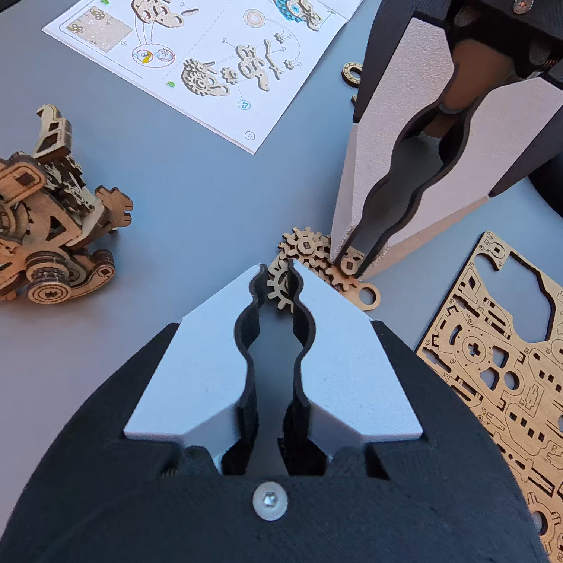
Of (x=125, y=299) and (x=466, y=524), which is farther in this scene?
(x=125, y=299)

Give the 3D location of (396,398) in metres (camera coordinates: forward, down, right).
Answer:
(0.071, 0.028, 0.027)

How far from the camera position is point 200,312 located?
3.90 inches

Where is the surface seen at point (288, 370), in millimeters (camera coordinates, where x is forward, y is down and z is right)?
(147, 45, 3)

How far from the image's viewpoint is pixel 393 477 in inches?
2.19

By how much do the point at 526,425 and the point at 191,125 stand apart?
0.835 ft

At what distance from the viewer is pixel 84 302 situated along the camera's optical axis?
0.14 m

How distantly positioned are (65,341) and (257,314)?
3.63 inches

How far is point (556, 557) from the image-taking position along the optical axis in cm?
14.4

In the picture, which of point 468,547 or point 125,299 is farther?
point 125,299

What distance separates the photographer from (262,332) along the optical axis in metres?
0.15

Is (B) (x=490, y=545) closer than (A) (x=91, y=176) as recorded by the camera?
Yes

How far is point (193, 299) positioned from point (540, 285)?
219 millimetres

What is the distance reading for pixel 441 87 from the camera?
124mm

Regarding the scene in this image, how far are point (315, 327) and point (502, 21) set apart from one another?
133 mm

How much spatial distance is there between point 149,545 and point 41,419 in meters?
0.11

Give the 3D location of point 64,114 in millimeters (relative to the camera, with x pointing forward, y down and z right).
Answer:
(165, -90, -119)

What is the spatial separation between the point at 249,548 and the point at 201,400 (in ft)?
0.11

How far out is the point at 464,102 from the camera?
154 millimetres

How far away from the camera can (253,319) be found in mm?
104

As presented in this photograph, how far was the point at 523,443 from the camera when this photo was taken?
0.522 feet
